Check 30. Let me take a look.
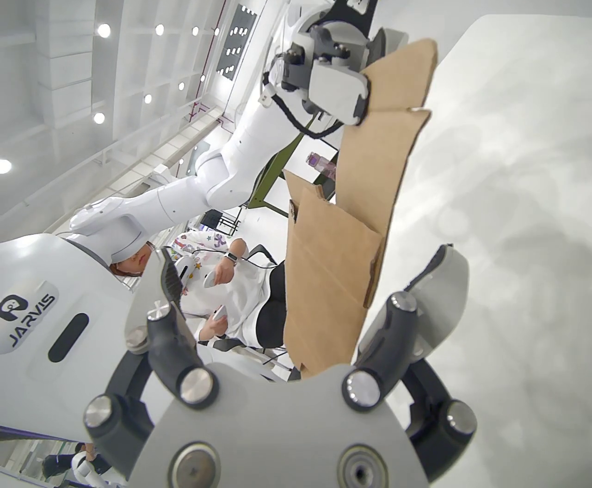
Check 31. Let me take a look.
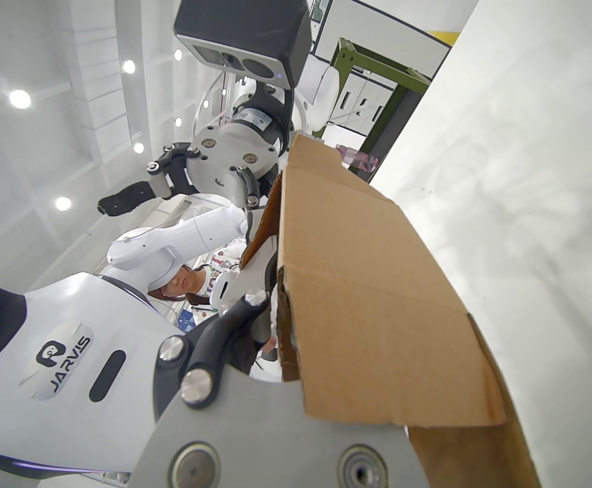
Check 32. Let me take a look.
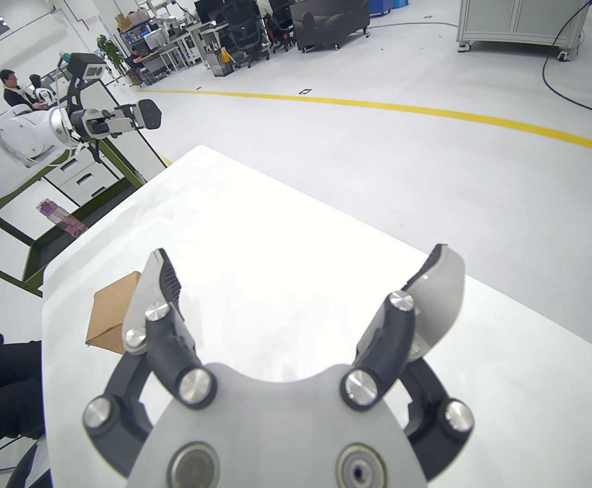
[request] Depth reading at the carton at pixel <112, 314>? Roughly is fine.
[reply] approximately 0.28 metres
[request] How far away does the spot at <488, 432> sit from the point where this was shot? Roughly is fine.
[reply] approximately 0.17 metres
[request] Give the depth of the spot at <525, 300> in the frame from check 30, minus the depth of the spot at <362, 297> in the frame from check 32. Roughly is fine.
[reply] -0.10 metres
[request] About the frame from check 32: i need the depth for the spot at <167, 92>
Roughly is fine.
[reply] approximately 3.49 metres
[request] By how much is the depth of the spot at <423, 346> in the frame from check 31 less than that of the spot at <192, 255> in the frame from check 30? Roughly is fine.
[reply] 0.88 metres
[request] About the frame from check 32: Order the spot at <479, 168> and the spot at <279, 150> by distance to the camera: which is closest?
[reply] the spot at <479, 168>
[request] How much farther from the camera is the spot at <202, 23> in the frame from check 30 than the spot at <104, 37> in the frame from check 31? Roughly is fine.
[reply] 1.62 metres
